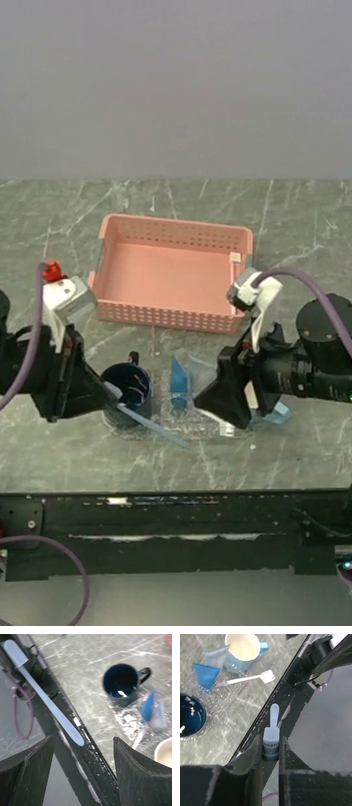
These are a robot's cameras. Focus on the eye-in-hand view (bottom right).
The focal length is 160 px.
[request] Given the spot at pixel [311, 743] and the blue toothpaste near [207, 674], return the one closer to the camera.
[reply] the blue toothpaste near [207, 674]
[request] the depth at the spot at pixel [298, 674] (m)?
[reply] 0.54 m
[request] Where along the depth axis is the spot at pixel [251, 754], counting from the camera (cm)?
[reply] 10 cm
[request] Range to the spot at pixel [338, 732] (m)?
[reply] 0.59 m
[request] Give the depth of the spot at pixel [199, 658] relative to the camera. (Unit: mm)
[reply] 435 mm
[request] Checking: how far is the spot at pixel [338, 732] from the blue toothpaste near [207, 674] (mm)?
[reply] 510 mm
